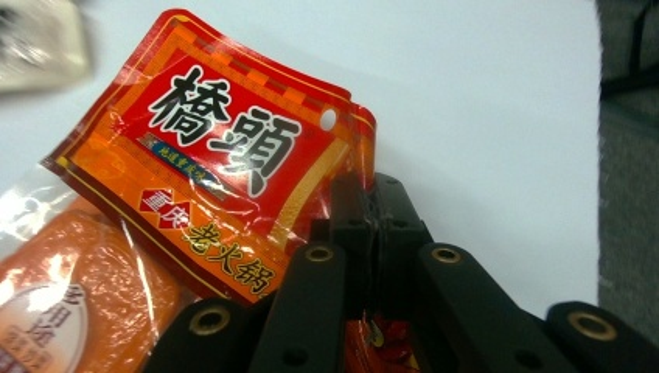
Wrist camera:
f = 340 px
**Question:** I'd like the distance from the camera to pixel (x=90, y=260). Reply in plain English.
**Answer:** Pixel (x=90, y=260) appears at a camera distance of 11.3 cm.

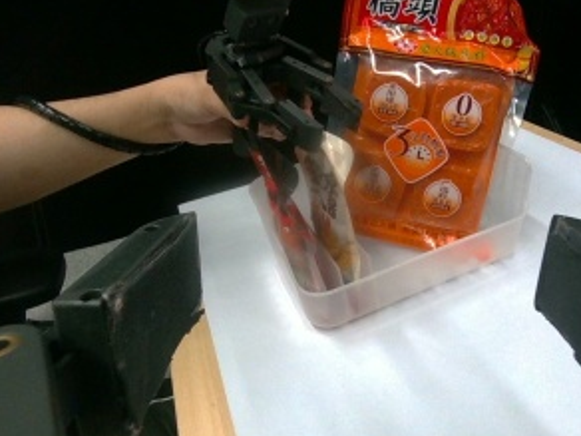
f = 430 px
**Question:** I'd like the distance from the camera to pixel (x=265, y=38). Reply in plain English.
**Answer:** Pixel (x=265, y=38) appears at a camera distance of 35.9 cm.

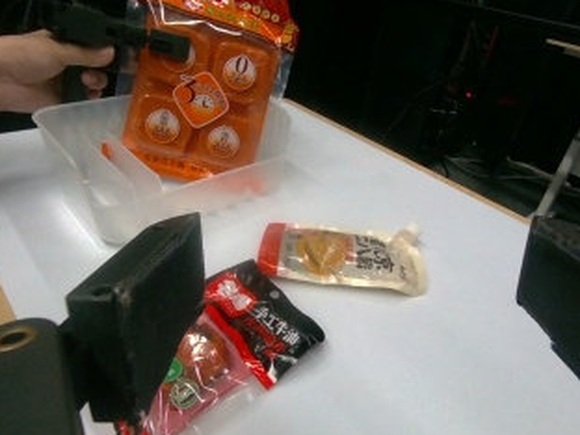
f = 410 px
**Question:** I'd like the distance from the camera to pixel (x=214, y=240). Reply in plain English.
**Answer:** Pixel (x=214, y=240) appears at a camera distance of 41.5 cm.

